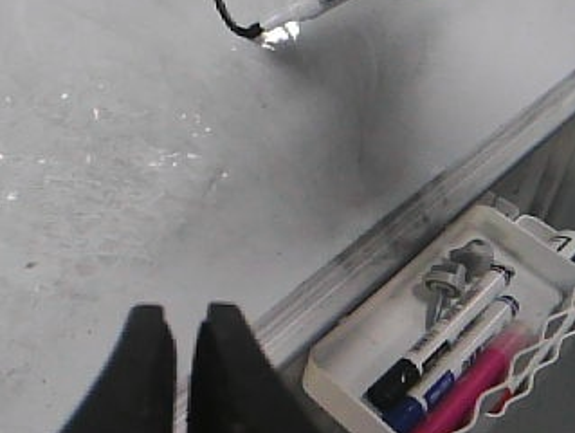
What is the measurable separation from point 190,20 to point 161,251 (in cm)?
8.8

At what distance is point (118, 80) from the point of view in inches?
12.07

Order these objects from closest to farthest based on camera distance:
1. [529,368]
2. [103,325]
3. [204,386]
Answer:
1. [204,386]
2. [103,325]
3. [529,368]

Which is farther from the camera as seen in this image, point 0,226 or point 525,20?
point 525,20

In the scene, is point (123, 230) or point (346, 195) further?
point (346, 195)

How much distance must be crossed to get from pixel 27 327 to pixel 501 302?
38.4cm

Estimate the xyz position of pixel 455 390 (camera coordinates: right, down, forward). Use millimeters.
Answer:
(94, 98, 540)

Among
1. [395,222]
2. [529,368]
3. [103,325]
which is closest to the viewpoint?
[103,325]

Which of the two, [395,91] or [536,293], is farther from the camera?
[536,293]

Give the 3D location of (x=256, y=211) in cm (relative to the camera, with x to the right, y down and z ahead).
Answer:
(-1.2, -0.2, 34.4)

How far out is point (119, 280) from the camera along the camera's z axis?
0.301 m

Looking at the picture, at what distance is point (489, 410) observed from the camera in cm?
56.1

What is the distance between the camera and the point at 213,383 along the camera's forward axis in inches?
3.72

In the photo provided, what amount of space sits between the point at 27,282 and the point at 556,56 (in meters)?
0.333

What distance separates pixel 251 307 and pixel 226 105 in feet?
0.251

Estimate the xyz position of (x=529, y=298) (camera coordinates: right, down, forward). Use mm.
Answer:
(155, 51, 612)

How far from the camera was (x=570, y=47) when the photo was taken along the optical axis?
1.662 feet

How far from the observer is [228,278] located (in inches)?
13.09

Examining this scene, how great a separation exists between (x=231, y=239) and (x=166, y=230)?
0.030m

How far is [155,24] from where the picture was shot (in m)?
0.319

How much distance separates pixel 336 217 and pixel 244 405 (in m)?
0.286

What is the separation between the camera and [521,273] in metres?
0.629

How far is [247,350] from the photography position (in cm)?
10.0
